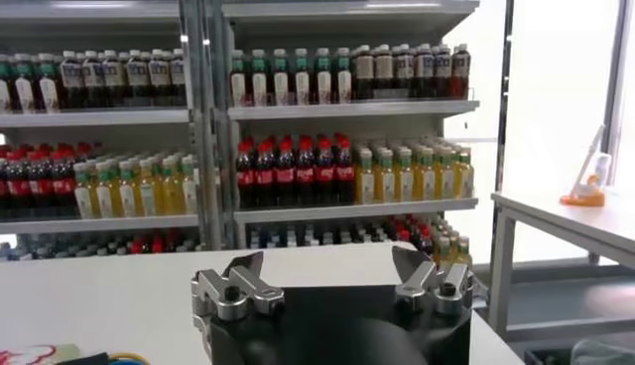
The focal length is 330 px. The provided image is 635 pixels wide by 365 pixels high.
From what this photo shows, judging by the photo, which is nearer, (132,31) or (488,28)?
(132,31)

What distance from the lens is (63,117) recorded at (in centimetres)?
105.4

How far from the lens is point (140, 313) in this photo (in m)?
0.436

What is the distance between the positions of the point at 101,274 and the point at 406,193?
0.935 m

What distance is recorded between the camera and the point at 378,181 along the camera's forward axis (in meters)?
1.175

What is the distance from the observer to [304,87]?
113.6 centimetres

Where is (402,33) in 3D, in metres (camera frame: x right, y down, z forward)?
(0.350, -0.659, 1.409)

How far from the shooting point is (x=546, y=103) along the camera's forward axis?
159.8 cm

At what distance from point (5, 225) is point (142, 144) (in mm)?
528

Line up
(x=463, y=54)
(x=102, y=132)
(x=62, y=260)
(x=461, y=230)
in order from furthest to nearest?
(x=461, y=230) → (x=102, y=132) → (x=463, y=54) → (x=62, y=260)

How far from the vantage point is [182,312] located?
0.436 metres

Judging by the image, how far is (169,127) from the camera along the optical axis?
4.586 ft

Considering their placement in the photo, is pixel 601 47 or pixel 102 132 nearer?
pixel 102 132

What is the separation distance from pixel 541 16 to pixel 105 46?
193.8 cm

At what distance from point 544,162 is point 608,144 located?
17.05 inches

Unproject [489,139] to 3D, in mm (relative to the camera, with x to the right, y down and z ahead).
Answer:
(804, -224, 1561)

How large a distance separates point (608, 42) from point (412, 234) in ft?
4.895

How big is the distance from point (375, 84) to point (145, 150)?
100.3 centimetres

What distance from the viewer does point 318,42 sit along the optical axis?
54.32 inches

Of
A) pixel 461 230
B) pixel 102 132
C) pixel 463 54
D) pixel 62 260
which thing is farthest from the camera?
pixel 461 230

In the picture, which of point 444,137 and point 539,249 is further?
point 539,249

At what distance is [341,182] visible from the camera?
3.842 feet

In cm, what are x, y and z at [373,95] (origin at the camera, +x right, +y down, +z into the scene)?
(18.7, -32.2, 116.9)
